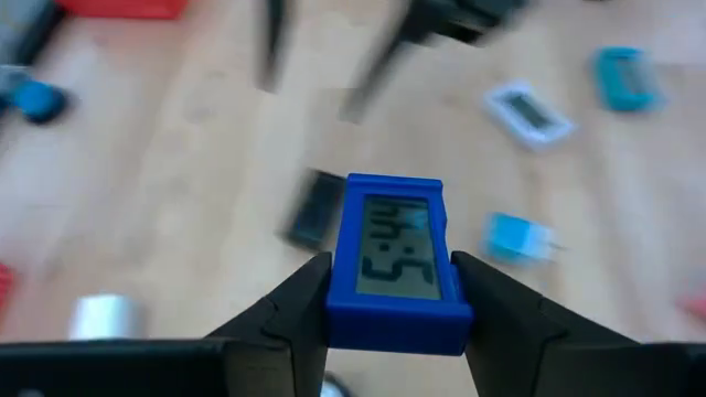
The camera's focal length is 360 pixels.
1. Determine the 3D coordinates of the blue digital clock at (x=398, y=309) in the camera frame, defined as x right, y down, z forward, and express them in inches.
(0.4, 0.9, 3.1)
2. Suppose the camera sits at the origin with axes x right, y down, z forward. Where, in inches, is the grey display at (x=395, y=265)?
(0.4, 0.6, 3.6)
